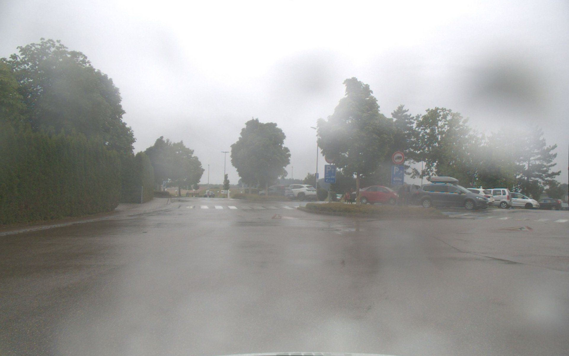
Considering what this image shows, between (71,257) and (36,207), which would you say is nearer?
(36,207)

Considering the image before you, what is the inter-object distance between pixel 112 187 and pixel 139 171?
7.01 m

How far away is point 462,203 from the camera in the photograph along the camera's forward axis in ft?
106

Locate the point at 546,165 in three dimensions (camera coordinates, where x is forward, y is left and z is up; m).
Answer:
(70.76, -38.02, 1.40)

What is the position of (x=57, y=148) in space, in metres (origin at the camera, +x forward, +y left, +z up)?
(17.37, 8.40, 0.92)

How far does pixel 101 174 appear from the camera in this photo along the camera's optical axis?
67.7 ft

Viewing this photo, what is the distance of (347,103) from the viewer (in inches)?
928

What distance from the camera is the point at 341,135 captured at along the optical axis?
75.2 ft

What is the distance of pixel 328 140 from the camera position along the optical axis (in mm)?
23982

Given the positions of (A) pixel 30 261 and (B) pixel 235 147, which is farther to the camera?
(B) pixel 235 147

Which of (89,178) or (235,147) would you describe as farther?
(235,147)

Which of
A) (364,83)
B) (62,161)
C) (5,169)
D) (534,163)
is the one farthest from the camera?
(534,163)

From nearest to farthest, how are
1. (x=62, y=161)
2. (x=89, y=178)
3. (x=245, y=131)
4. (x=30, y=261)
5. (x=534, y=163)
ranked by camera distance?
(x=30, y=261), (x=62, y=161), (x=89, y=178), (x=245, y=131), (x=534, y=163)

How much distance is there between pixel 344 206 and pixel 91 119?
14.9 metres

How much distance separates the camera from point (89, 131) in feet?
92.1

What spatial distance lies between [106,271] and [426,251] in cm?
667

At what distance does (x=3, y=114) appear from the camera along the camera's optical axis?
54.9 ft

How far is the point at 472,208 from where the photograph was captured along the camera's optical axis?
1262 inches

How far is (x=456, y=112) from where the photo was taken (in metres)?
77.7

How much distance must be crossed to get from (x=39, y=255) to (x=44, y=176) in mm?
2560

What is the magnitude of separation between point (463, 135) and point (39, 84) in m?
66.7

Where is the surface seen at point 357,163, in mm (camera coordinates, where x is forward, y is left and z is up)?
(23454, -3333, 559)

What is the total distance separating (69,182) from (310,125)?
38.7ft
